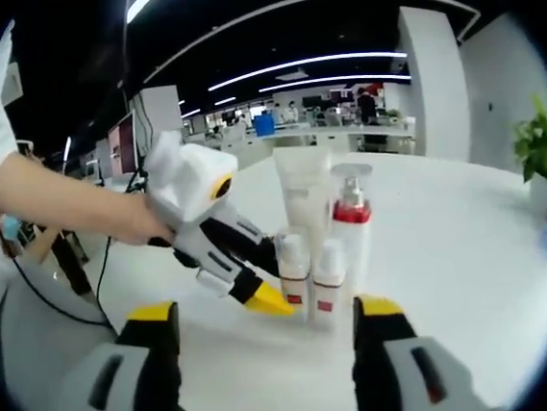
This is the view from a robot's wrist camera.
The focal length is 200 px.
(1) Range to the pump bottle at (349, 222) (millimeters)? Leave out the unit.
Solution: 181
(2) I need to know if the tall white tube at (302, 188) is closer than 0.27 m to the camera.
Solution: yes
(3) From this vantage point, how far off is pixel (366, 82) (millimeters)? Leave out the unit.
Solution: 4086
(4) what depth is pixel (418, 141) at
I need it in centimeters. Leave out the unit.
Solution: 210.3
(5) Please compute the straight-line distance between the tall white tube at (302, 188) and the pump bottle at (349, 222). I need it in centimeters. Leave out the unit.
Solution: 5.8
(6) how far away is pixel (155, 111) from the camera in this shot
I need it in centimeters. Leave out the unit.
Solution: 359.1
